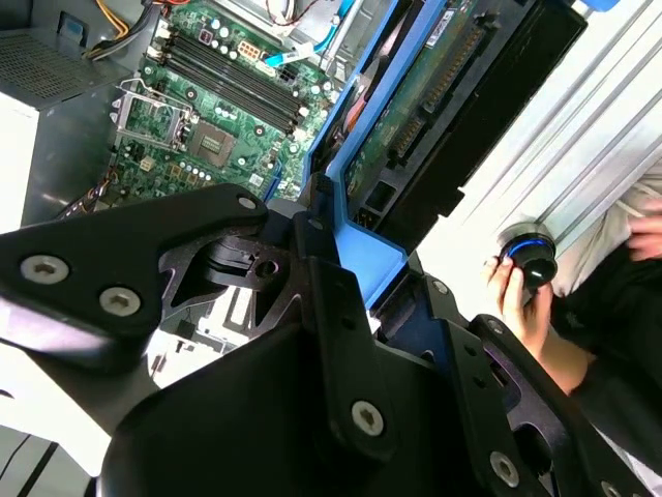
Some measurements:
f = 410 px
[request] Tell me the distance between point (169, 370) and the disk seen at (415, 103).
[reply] 61.6 cm
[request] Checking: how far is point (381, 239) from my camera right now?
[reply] Looks like 13.2 cm.
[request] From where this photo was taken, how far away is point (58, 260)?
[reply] About 6.8 cm from the camera.
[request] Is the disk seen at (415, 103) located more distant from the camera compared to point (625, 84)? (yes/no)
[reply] no
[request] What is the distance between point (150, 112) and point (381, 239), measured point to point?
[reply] Around 36.7 cm, point to point.
